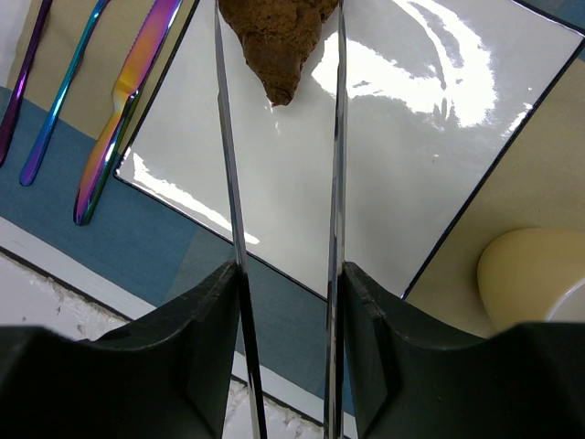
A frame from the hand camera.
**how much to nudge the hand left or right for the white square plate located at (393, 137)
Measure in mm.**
right: 66

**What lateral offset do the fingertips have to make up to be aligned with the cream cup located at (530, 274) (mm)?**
right: 121

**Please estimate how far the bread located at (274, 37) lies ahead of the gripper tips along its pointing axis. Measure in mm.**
112

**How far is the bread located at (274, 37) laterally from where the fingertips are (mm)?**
left: 8

